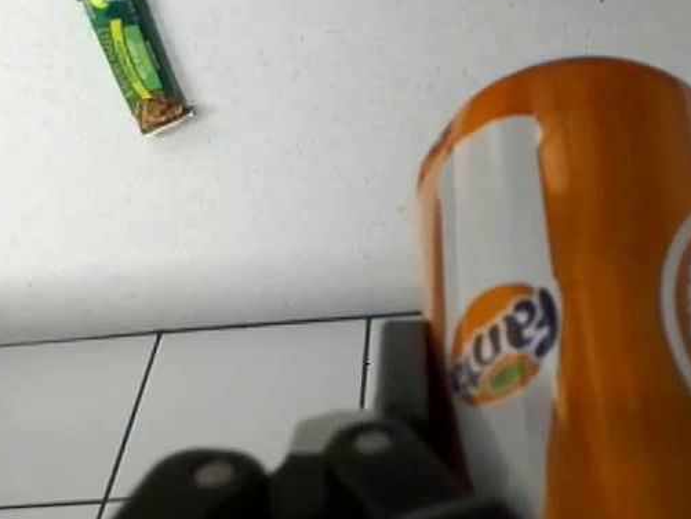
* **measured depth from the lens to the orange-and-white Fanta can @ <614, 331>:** 13.6 cm
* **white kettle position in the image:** no white kettle visible
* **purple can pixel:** not found
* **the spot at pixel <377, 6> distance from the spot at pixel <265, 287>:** 29.7 cm
